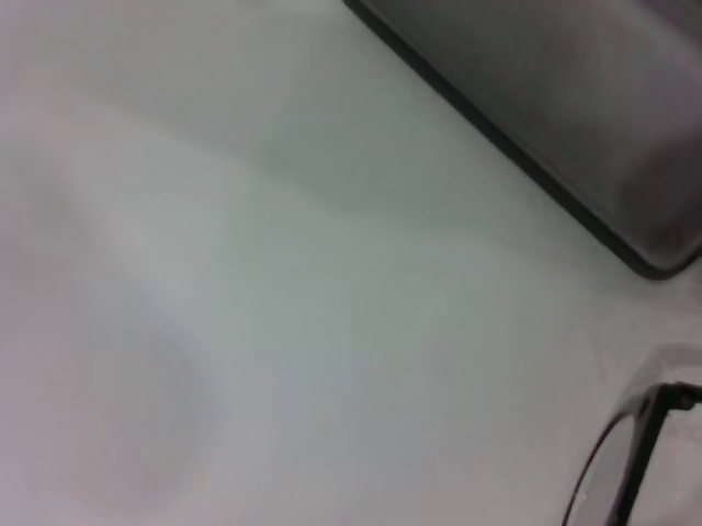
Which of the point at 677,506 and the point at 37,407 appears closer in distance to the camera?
the point at 677,506

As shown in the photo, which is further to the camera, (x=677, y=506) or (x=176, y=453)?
(x=176, y=453)

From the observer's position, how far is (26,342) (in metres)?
0.260

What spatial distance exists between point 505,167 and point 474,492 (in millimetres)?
106

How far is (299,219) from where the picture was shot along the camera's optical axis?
0.242 metres

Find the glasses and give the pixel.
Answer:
[631,460]

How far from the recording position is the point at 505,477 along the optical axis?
0.207 m

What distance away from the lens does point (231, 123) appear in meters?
0.256

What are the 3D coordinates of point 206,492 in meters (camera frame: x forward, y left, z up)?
(0.230, 0.052, -0.078)

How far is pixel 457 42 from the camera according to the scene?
0.760 ft

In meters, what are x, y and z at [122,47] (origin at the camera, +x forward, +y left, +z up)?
(0.274, 0.097, 0.089)

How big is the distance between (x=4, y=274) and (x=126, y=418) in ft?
0.267

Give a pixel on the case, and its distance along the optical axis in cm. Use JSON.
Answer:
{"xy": [572, 132], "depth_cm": 21.6}

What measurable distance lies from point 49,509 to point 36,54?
0.604 ft

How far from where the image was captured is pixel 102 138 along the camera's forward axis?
269mm

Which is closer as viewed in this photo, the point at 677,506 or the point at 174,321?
the point at 677,506

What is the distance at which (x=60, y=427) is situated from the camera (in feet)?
0.818

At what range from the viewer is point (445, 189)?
22.9cm

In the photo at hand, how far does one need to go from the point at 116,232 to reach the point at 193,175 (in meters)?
0.038
